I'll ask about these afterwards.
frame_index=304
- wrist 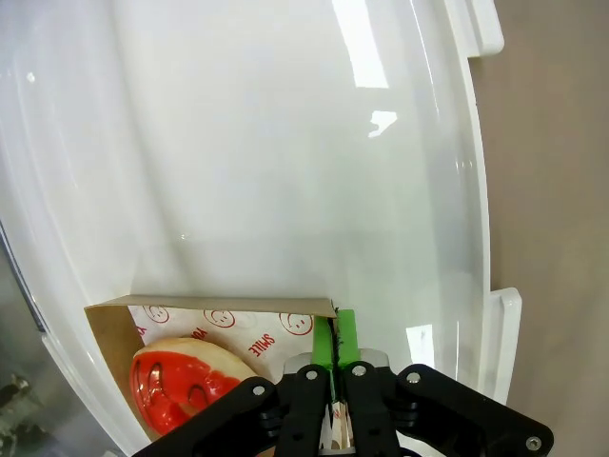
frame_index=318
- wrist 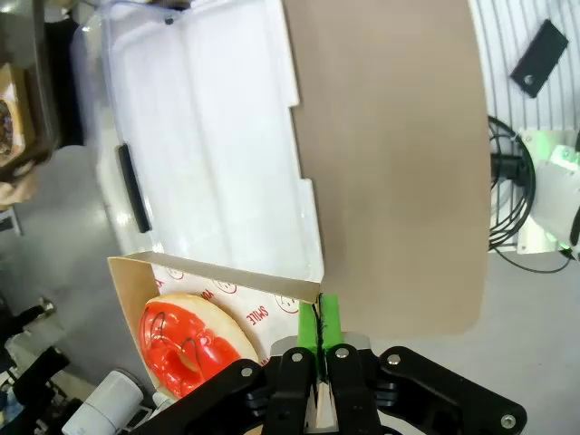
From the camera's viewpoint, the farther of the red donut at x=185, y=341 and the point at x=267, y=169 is the point at x=267, y=169.
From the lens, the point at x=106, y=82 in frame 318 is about 0.282 m away.
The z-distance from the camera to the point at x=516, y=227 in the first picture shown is 0.145 m.
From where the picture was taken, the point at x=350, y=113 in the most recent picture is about 0.411 m away.
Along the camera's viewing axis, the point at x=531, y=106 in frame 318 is 0.439 m out.
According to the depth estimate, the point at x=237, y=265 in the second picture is 0.540 m from the camera.
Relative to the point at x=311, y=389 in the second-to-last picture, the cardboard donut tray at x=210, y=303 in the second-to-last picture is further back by 0.073 m.
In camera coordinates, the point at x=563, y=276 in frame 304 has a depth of 0.150 m.
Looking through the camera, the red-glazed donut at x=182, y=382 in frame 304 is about 0.147 m away.
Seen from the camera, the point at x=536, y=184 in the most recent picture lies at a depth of 0.461 m.
